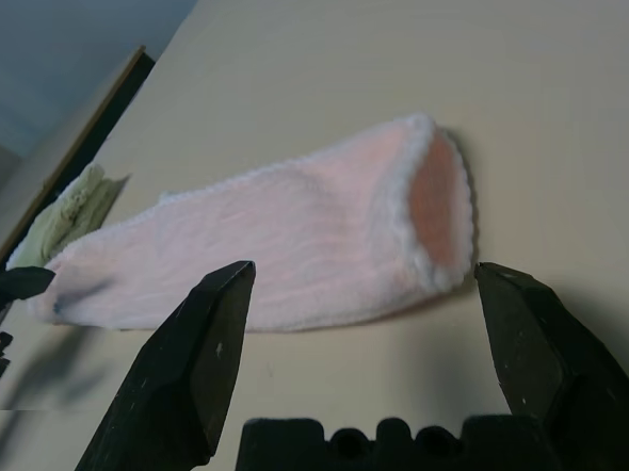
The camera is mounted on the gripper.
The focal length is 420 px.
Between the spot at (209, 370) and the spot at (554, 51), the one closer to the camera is the spot at (209, 370).
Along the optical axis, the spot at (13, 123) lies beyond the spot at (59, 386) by 1474 mm.
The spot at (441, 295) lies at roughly 164 mm from the camera.
